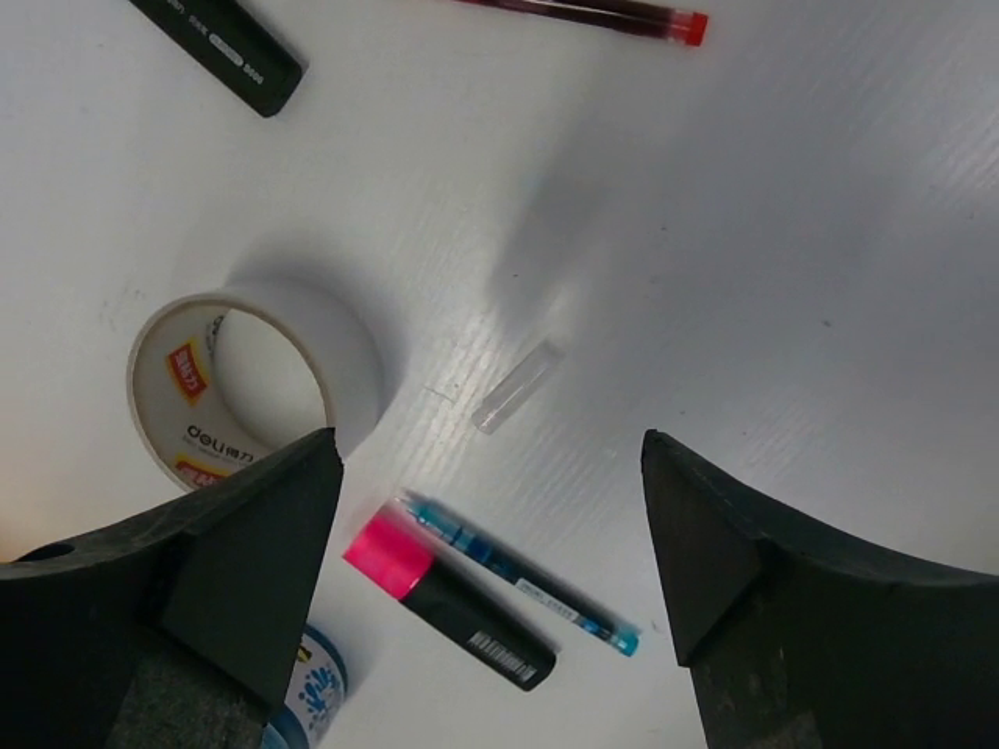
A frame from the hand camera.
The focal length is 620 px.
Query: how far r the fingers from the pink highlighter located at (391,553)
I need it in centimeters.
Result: About 13.6 cm.
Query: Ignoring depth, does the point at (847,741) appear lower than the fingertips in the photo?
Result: Yes.
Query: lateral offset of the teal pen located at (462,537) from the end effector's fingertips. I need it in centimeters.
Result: Left 1.6 cm.
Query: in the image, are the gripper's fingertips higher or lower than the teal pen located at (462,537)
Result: Higher.
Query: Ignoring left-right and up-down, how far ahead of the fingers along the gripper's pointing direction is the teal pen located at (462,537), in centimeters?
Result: About 3.3 cm.
